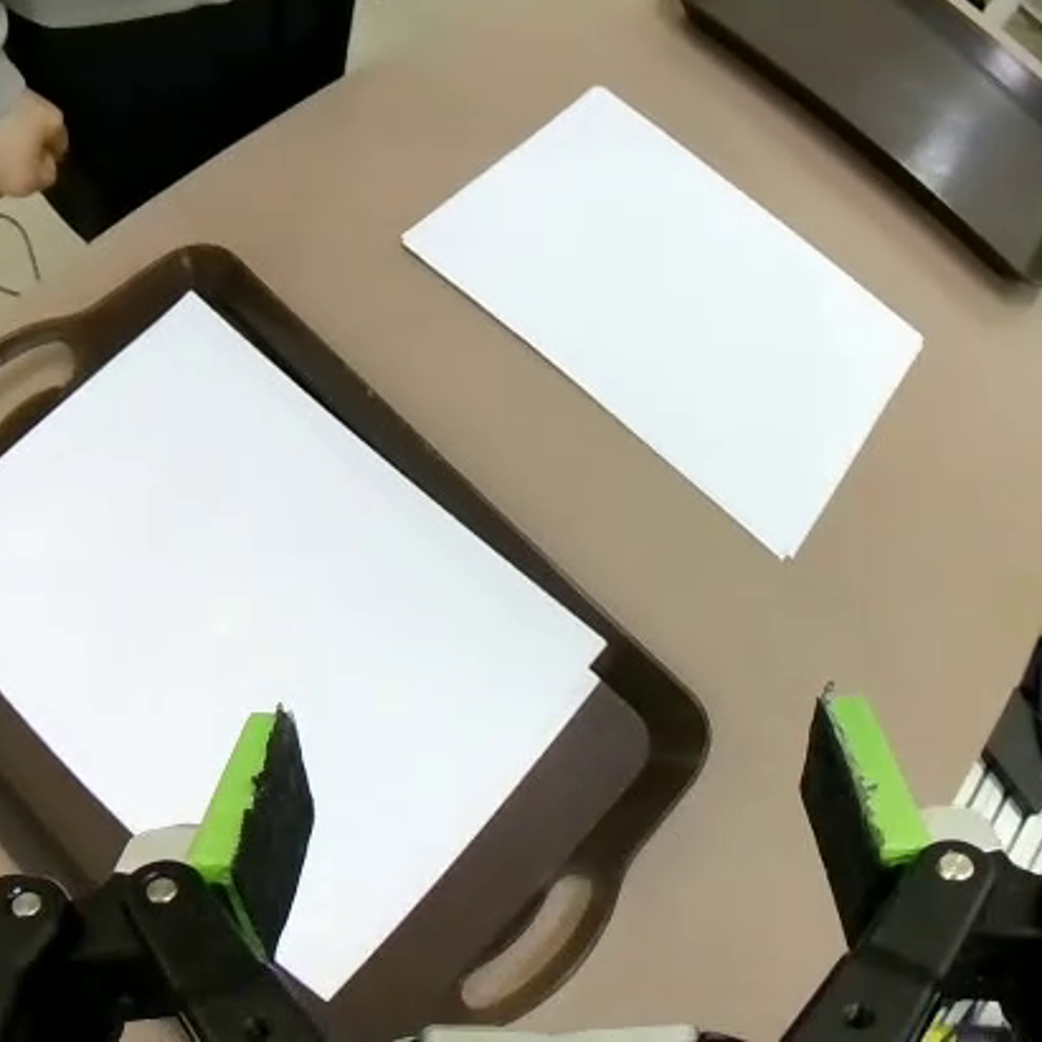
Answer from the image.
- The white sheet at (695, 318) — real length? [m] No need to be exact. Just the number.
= 0.30
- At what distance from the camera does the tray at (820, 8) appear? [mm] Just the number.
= 738
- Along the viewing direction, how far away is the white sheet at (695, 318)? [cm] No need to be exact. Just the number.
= 57
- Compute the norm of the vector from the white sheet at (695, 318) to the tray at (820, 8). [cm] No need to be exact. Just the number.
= 39
